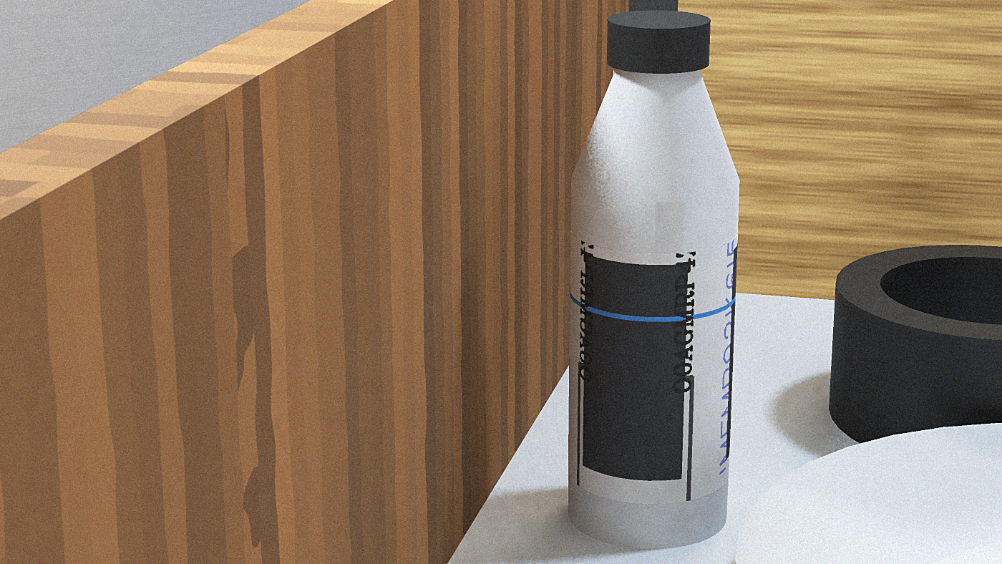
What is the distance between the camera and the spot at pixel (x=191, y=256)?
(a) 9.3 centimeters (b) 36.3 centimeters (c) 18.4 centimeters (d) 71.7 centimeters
b
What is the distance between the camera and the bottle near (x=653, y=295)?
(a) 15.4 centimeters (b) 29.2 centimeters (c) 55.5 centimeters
c
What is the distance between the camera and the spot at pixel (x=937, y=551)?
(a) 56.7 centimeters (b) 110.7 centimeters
a
